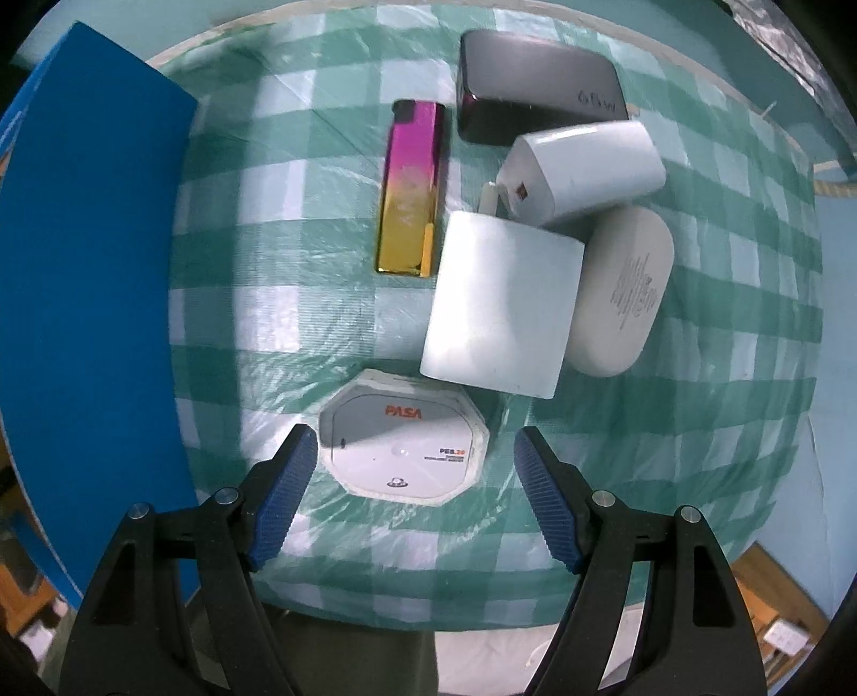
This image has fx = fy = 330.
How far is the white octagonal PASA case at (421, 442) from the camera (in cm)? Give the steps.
True size ~ 6.7 cm
Endpoints: (318, 423), (485, 455)
Size in the image = sqrt((485 - 318)**2 + (455 - 423)**2) = 170 px
Depth = focal length * true size / size in the image = 330 * 6.7 / 170 = 13.0 cm
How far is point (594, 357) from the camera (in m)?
0.112
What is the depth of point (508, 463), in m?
0.144
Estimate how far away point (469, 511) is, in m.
0.149
